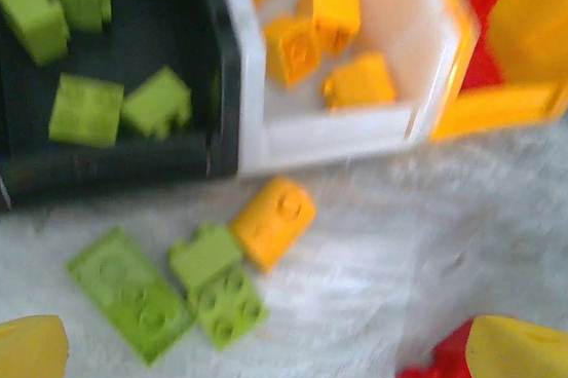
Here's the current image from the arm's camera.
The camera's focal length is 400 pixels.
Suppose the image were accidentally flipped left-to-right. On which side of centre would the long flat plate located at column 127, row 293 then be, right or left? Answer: right
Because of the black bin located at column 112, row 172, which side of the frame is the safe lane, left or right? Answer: right
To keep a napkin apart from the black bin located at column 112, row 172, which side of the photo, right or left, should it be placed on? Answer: right
